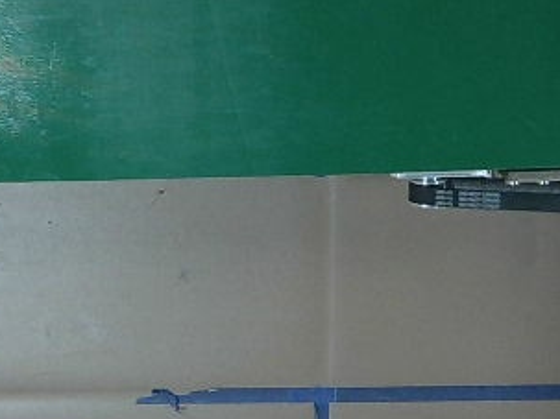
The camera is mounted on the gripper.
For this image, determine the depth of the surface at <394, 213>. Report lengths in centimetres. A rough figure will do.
50
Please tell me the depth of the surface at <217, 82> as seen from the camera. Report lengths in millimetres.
403
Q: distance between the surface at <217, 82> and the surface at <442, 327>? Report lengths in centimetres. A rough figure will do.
22
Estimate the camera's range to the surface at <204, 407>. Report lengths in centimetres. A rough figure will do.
54
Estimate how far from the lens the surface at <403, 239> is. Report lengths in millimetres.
505
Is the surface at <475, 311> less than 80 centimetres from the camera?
Yes
